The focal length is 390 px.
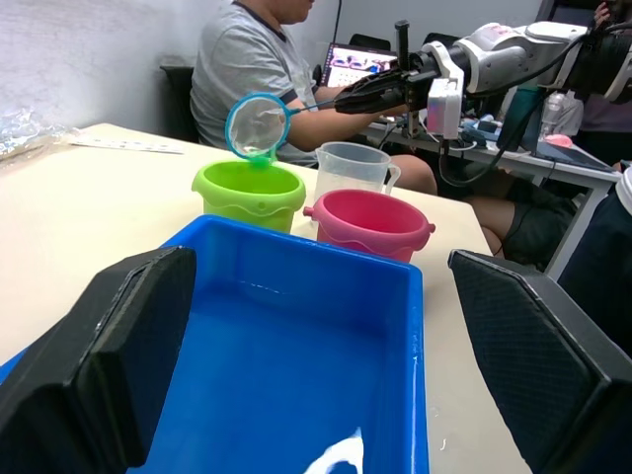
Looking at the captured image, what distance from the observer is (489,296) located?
0.079 metres

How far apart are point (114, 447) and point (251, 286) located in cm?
28.9

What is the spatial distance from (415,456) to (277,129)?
0.347 meters

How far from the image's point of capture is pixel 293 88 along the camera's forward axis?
0.952m

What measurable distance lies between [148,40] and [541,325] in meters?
1.041

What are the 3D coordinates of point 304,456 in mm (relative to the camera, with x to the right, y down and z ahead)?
(-4, 134, 233)

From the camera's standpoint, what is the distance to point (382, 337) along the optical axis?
324 millimetres

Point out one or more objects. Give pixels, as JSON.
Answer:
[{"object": "clear plastic cup", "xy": [355, 170]}]

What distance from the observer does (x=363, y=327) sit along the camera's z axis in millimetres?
327

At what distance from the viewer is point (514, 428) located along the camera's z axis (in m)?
0.070

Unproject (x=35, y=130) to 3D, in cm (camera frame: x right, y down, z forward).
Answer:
(-48.2, -18.3, 67.6)

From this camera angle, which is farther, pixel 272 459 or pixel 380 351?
pixel 380 351

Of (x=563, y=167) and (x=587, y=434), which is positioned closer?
(x=587, y=434)

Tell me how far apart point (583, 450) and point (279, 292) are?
0.959 ft

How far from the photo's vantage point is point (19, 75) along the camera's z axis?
0.640m

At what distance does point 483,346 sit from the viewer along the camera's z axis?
0.082 m

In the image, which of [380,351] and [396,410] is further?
[380,351]

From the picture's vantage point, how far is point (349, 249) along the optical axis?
354mm
